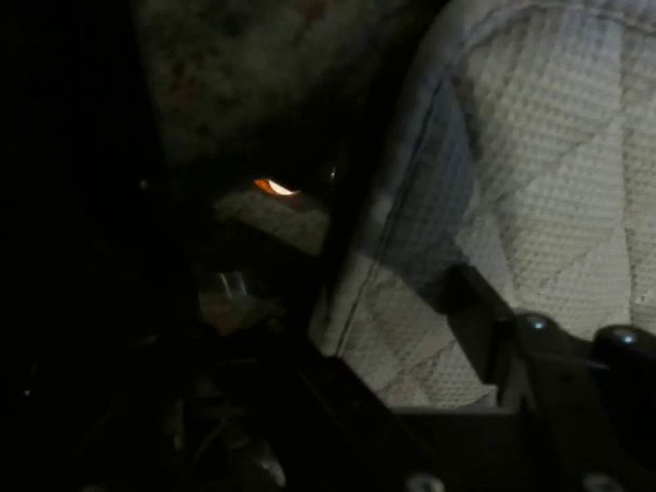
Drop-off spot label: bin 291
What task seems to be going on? Handling a quilted cloth item
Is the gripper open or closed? It's too dark to tell for sure whether the gripper is open or closed.
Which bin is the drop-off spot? Bin 291
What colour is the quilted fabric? Light grey or off-white
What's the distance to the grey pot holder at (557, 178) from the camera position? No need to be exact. about 6 inches
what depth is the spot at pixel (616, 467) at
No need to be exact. about 3 inches
